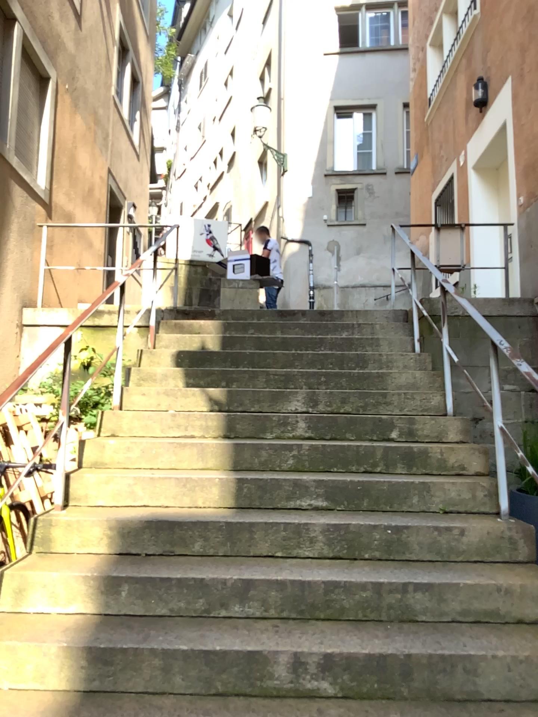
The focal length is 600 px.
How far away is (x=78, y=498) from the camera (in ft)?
10.2

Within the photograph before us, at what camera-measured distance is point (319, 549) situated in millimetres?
2775

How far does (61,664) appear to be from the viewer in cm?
217

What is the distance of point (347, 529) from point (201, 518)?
2.36 ft

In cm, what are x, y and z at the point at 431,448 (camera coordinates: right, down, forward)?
(95, 54, 350)

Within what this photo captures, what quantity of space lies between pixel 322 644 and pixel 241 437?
1.57 meters

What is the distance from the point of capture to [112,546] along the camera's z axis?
110 inches

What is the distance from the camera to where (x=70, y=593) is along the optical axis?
2.51 meters

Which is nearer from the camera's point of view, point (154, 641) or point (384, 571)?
point (154, 641)

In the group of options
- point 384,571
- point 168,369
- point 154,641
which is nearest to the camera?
point 154,641

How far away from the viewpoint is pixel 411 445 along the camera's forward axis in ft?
11.6

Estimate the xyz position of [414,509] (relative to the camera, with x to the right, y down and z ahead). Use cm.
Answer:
(73, 78, 301)

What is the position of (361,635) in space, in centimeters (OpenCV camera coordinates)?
(35, 107, 228)

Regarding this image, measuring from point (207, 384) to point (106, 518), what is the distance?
157 centimetres

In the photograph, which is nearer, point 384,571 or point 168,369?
point 384,571

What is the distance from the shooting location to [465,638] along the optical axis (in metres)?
2.27

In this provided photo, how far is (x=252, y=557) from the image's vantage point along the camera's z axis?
273 centimetres

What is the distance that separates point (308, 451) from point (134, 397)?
54.5 inches

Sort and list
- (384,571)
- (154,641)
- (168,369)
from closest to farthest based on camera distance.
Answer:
(154,641) → (384,571) → (168,369)

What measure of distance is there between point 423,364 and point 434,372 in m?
0.19

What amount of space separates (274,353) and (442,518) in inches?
89.5

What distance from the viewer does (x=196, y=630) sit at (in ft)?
7.49
